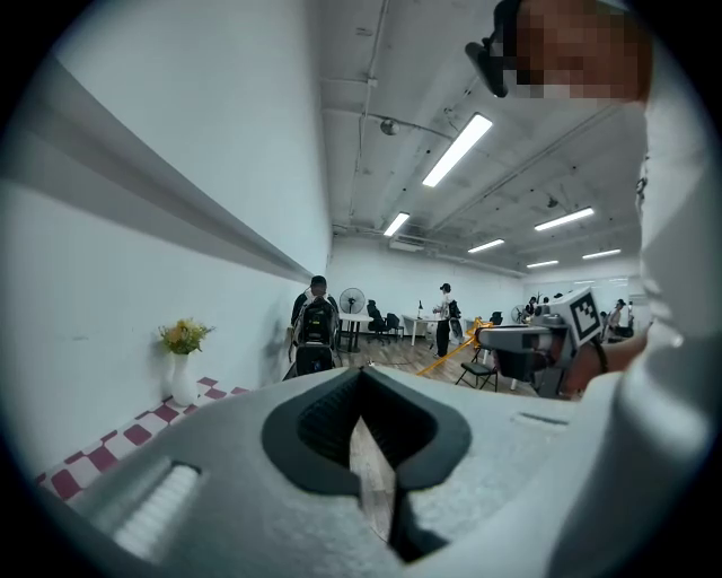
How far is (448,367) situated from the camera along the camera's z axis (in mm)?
3067

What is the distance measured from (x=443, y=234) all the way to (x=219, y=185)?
5314 mm

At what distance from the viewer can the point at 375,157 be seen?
2214 mm

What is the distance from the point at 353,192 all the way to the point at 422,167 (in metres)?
1.27

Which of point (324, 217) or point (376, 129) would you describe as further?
point (324, 217)

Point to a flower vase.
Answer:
(183, 371)

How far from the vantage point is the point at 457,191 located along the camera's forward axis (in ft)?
9.09

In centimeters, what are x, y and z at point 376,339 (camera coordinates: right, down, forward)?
(42.6, 142.9, 446.5)

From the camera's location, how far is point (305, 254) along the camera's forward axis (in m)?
1.89

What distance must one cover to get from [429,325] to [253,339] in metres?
4.70

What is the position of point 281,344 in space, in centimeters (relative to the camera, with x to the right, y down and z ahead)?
(-89.6, 67.0, 179.1)

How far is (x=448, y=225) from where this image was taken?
13.627 ft

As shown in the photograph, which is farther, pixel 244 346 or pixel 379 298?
pixel 379 298

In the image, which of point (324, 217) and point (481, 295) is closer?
point (324, 217)

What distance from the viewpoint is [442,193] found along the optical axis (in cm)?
292.0

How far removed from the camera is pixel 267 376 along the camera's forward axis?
1403 mm

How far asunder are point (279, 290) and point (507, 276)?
714.5cm

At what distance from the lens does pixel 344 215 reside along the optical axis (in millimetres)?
3871
